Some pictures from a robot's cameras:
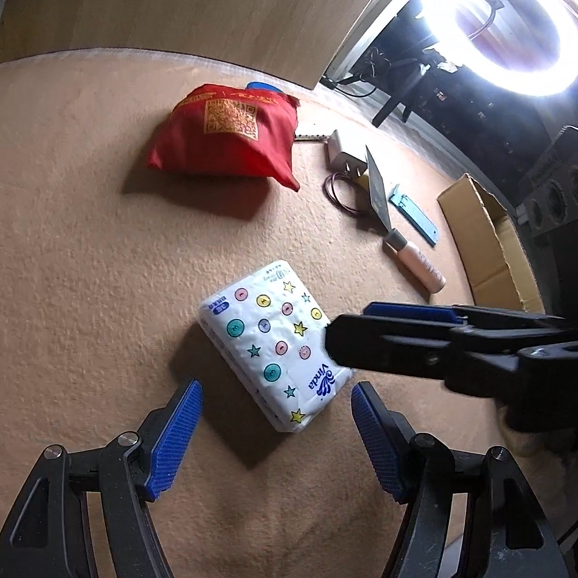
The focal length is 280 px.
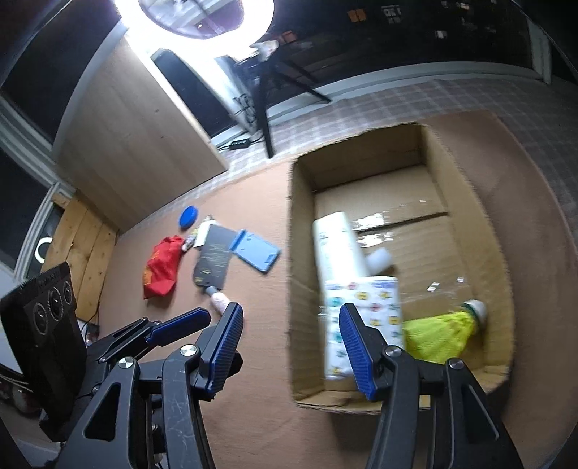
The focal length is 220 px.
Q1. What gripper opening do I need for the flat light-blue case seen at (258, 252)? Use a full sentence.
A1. From the image, the width of the flat light-blue case seen at (258, 252) is estimated at 1.6 inches.

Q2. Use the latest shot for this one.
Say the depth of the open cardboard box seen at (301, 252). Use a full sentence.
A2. The z-distance from the camera to the open cardboard box seen at (301, 252) is 8.4 inches.

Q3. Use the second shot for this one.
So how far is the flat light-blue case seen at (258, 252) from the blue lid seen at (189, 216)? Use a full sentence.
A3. The actual distance between the flat light-blue case seen at (258, 252) and the blue lid seen at (189, 216) is close to 8.6 inches.

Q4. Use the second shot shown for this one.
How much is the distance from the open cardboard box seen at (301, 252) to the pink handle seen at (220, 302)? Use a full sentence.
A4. A straight line from the open cardboard box seen at (301, 252) to the pink handle seen at (220, 302) would be 5.2 inches long.

